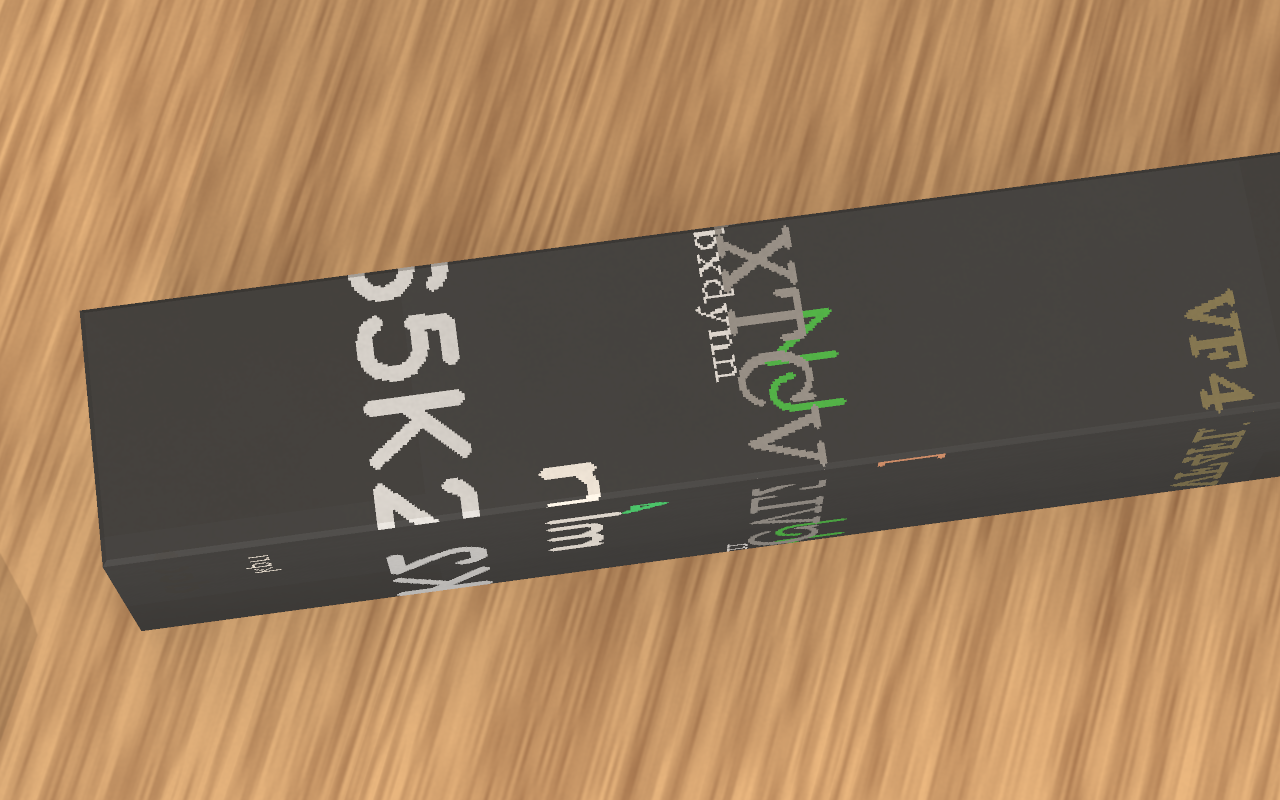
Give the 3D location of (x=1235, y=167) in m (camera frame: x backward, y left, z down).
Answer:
(-0.518, -0.094, -0.037)

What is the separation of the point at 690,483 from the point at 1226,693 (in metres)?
0.099

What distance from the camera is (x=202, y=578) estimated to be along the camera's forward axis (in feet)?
1.682

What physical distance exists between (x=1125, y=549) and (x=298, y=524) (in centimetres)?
13.8

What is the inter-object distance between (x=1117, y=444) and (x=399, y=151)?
13.6cm

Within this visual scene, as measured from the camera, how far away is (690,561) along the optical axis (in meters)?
0.541

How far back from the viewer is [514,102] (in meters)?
0.567

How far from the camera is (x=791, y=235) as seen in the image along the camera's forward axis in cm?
51.5

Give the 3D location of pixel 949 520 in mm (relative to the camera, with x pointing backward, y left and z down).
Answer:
(-541, -51, 20)

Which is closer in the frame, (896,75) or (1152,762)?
(1152,762)

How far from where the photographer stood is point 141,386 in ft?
1.666

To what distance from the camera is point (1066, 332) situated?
51.0 centimetres

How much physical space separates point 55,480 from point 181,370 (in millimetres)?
49

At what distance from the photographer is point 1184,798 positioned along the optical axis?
528 millimetres

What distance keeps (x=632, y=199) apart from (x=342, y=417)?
80mm

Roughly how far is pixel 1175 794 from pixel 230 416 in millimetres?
163

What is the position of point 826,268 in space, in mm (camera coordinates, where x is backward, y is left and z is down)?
(-513, -29, -21)

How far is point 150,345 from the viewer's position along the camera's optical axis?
510mm

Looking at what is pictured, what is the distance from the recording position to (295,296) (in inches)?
20.18

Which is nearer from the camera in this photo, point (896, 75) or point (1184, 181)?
point (1184, 181)

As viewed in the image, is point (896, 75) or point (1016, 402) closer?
point (1016, 402)
